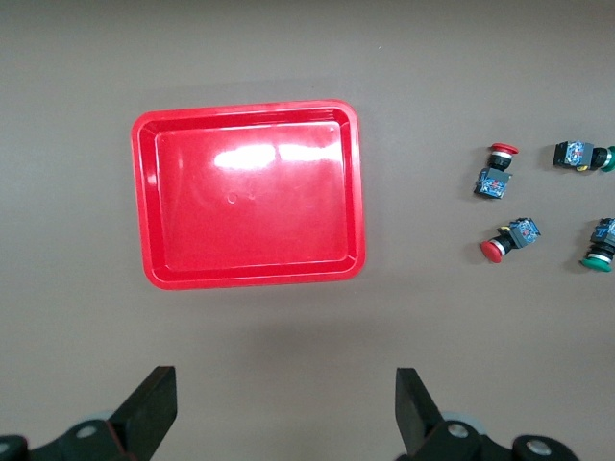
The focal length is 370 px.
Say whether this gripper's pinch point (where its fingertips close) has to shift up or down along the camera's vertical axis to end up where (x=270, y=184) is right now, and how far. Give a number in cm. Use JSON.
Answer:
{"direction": "up", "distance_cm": 13.8}

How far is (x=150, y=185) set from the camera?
556 millimetres

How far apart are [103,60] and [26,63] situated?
0.12 metres

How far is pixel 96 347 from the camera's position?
23.38 inches

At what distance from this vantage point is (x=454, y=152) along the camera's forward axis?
0.57m

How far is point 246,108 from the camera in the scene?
1.746 ft

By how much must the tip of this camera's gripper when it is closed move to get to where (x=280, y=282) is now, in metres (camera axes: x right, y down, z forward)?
(-0.035, 0.010, 0.395)

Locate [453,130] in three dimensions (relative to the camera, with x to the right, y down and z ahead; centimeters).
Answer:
(21.7, -15.9, 56.5)

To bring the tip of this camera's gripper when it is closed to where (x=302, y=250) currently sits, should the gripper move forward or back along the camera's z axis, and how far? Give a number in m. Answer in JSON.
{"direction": "forward", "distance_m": 0.415}

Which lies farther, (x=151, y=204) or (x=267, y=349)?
(x=267, y=349)

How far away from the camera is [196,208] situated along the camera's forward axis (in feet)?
1.88

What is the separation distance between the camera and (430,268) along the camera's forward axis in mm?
583

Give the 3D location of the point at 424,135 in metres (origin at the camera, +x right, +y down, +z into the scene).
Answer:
(0.173, -0.151, 0.566)

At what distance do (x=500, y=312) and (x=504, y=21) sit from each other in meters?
0.44

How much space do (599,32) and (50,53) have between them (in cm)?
81.9

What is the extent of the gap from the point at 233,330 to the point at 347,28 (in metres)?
0.49

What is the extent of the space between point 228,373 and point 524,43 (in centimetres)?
68.3

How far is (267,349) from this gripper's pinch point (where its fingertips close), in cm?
45.0

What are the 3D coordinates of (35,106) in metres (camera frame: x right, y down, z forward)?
(-0.418, -0.196, 0.561)

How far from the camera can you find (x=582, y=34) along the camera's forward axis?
0.55 meters

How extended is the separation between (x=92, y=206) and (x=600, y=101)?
2.604ft

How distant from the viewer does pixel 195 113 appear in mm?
534

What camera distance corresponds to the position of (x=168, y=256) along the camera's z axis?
579 millimetres
